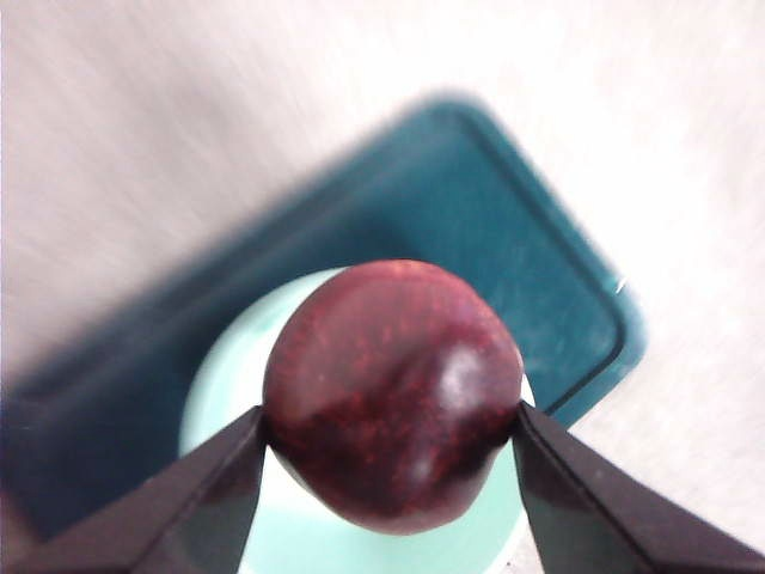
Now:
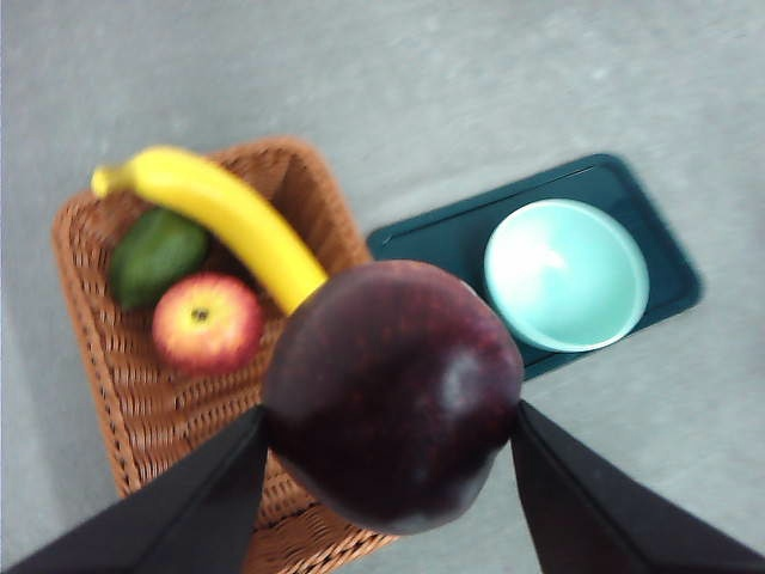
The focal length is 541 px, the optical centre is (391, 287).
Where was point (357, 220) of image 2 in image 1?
out of view
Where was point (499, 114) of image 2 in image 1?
[231, 58]
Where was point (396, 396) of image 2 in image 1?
moved
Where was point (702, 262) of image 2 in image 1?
[640, 268]
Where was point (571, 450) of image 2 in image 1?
on the gripper
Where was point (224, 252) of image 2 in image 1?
out of view
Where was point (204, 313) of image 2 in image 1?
out of view
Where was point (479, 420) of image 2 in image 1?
on the gripper
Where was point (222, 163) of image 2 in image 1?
out of view
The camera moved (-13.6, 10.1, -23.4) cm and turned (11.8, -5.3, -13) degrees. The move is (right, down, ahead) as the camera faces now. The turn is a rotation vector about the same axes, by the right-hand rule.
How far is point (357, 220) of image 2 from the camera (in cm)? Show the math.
Same point in image 1: out of view, so can't triangulate
Depth by eye ≈ 46.8 cm
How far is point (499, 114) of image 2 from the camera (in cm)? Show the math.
Same point in image 1: (231, 58)
Lens distortion: small
Without the rotation = (231, 58) rotated by (-11.8, 5.3, 13) degrees = (331, 161)
Parallax in x = 331 − 499 = -168 px
Pixels from centre = 331 − 391 = -60 px
Depth = (focal length × move right − pixels from centre × move ahead) ÷ parallax = (541 × (-13.6) − (-60) × (-23.4)) ÷ (-168) = (-7357.6 − 1404) ÷ (-168) = -8761.6 ÷ (-168) = 52.2 cm
